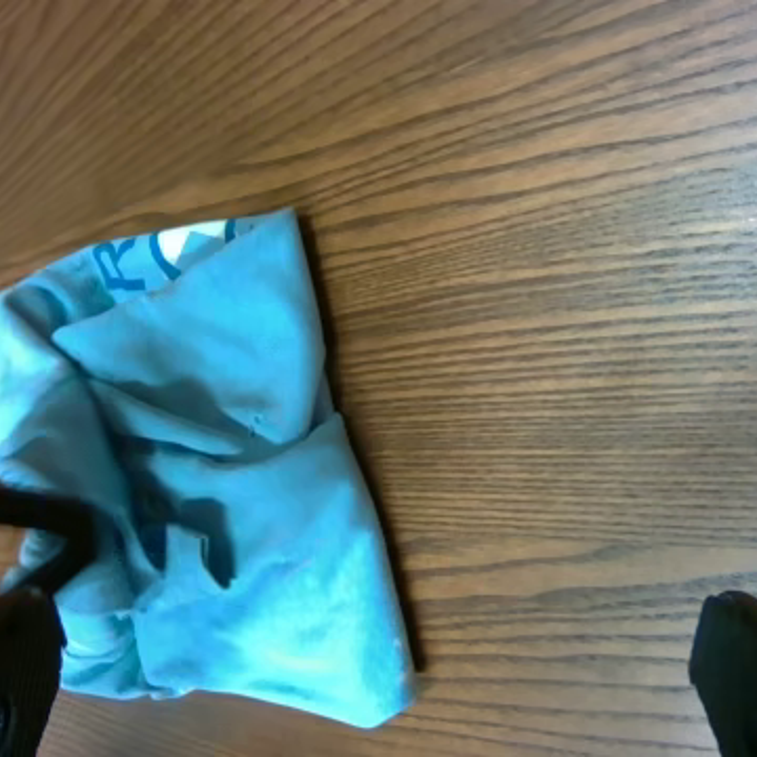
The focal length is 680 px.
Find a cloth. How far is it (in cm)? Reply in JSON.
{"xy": [146, 400], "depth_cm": 28.9}
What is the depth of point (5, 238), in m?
0.41
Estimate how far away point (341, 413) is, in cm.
27.8
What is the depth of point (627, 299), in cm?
20.8
